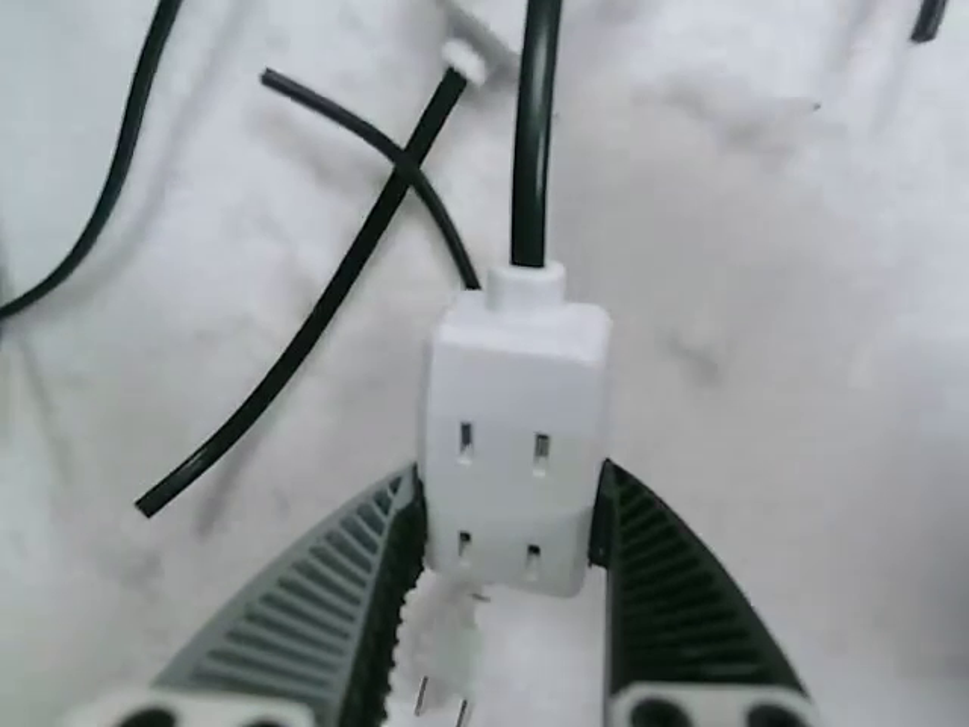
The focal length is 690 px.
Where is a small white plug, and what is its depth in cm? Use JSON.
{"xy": [512, 427], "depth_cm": 10.8}
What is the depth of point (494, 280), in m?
0.107
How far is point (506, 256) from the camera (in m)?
0.148
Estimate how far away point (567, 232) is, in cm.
14.5
